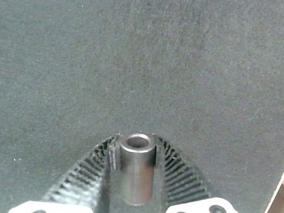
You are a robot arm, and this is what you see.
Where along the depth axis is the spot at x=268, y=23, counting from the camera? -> 15.9 cm.
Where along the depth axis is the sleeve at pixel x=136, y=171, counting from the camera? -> 12.1 cm.
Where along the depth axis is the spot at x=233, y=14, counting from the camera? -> 15.9 cm.
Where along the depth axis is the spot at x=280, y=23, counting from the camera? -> 15.8 cm.
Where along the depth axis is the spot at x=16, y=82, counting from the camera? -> 17.2 cm.
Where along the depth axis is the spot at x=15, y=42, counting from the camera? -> 16.9 cm.
